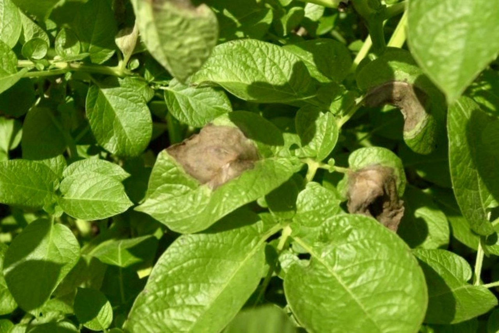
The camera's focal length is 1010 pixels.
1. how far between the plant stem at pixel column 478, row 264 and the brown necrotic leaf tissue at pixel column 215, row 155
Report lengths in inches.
5 in
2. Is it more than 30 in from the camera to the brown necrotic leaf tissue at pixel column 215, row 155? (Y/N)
N
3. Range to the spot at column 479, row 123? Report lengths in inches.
17 in
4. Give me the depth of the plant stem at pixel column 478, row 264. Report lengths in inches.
17 in
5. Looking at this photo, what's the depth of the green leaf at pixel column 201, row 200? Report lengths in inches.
16 in
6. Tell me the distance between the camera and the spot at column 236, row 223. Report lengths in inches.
16 in
